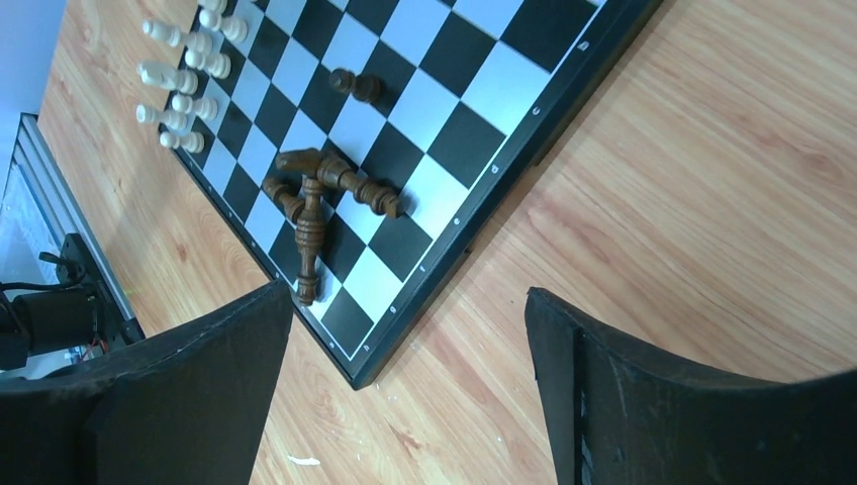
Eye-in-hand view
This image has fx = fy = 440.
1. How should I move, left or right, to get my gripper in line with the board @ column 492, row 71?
right
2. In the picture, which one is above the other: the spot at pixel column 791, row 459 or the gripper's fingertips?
the gripper's fingertips
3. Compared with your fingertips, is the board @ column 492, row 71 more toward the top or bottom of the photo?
top
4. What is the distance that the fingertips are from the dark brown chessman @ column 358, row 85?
approx. 13.6cm
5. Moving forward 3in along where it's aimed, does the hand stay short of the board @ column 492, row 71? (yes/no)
yes
